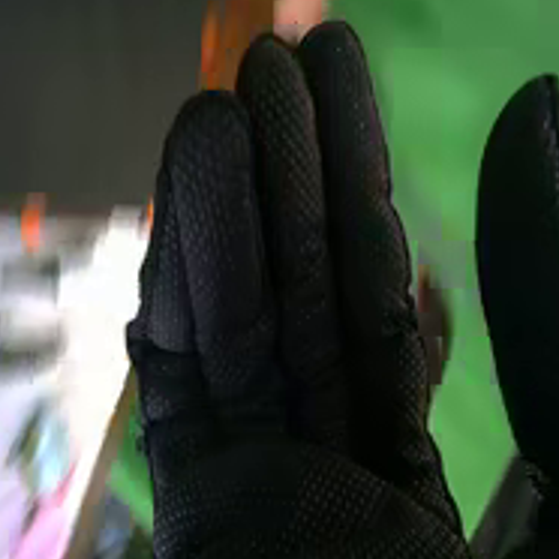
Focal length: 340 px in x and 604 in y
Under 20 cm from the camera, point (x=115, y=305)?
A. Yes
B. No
B
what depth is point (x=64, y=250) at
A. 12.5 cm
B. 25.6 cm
B
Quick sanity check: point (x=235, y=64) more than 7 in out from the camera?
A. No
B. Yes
B
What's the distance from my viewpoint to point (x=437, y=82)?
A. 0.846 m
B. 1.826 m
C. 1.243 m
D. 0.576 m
C
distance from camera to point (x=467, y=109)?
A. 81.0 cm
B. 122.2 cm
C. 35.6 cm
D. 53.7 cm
B
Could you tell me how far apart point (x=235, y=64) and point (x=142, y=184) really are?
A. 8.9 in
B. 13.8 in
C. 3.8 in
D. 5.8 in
D
